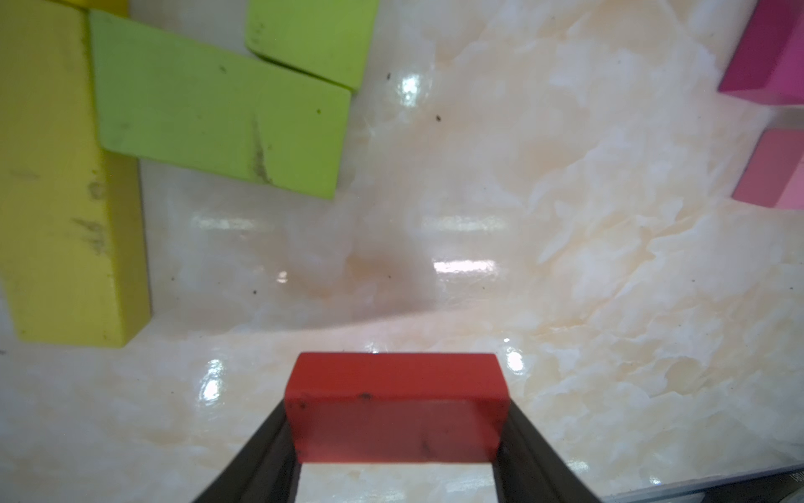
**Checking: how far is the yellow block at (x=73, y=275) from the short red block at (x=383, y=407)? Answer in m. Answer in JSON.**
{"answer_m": 0.097}

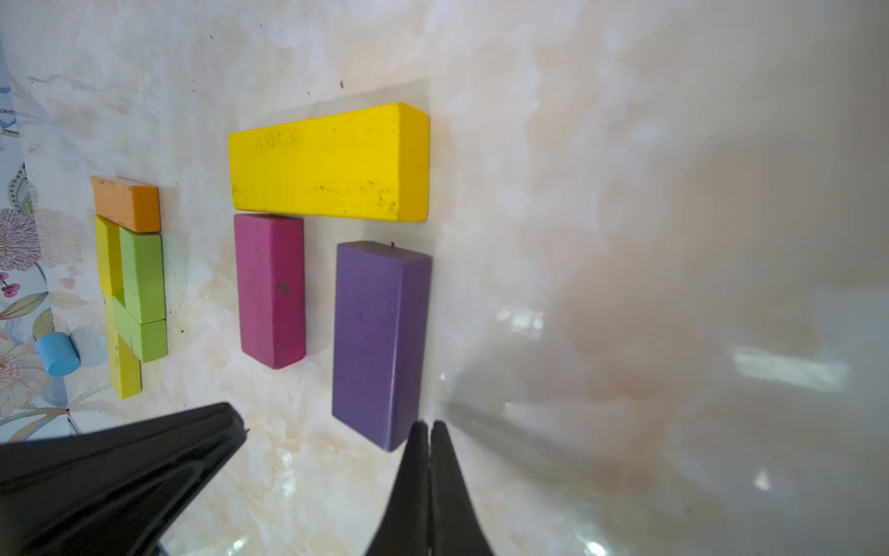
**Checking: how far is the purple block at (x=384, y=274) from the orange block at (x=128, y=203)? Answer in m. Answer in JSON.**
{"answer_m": 0.224}

